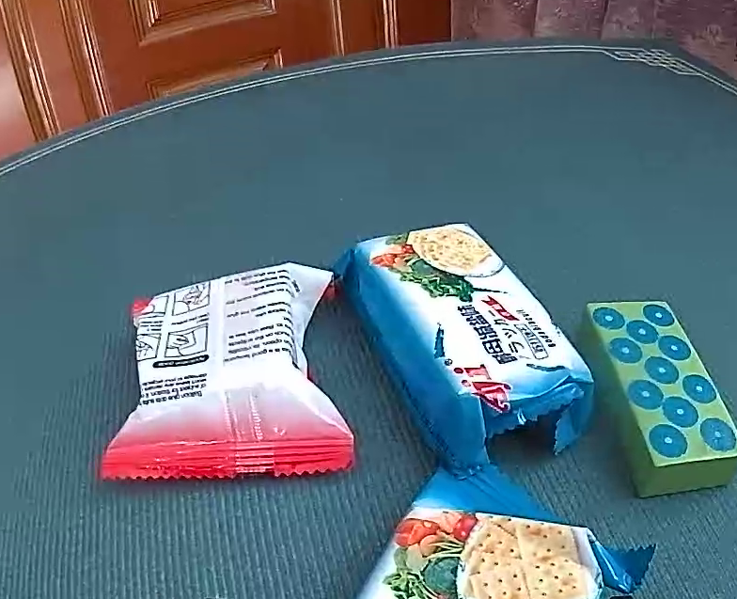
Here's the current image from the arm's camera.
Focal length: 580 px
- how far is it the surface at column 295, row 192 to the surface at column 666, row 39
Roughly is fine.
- Estimated: 47 centimetres.
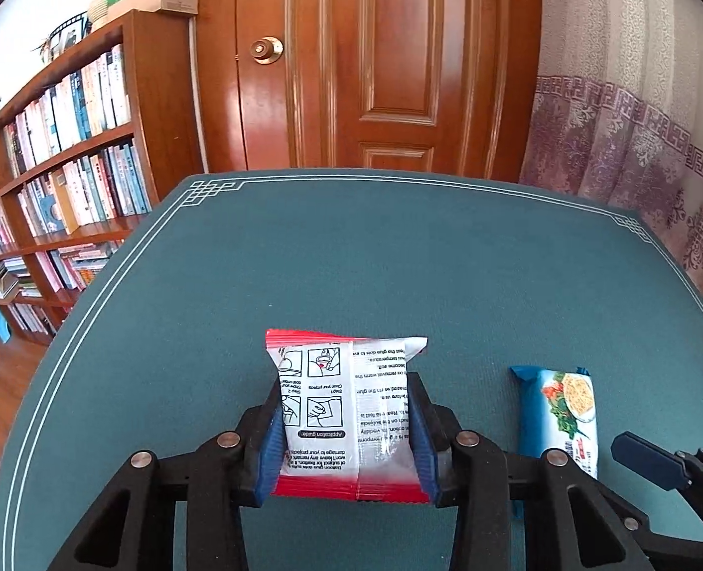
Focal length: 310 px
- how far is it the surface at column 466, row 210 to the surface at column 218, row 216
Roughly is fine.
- Estimated: 27 centimetres.
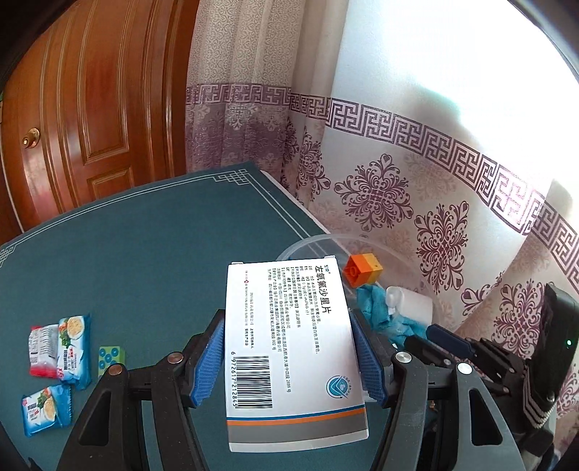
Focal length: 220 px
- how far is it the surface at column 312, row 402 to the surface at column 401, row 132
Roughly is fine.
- Estimated: 36 centimetres.
